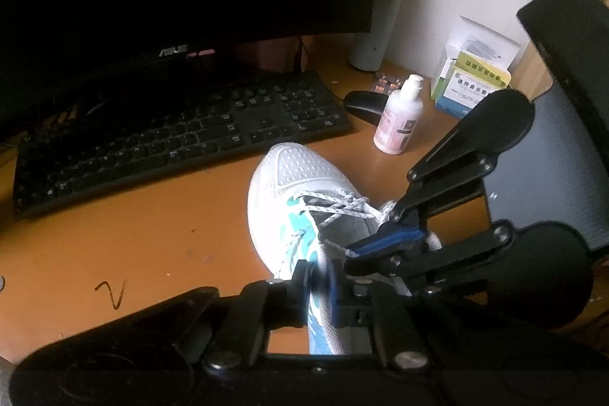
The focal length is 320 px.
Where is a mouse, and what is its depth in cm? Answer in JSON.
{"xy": [366, 104], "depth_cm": 43.2}
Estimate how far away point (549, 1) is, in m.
0.074
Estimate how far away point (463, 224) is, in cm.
34.9
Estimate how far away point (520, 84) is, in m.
0.495
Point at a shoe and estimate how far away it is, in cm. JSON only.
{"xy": [305, 211], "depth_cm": 21.3}
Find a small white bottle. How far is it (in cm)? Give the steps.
Pixel: (401, 114)
Edges: (384, 107), (418, 120)
Span in pixels = sqrt((418 - 384)^2 + (120 - 107)^2) = 36 px
True span ≈ 4.4 cm
Depth = focal length * true span / span in pixels = 320 * 4.4 / 36 = 39.1 cm
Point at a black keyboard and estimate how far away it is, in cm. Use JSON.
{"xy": [137, 139], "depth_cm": 30.6}
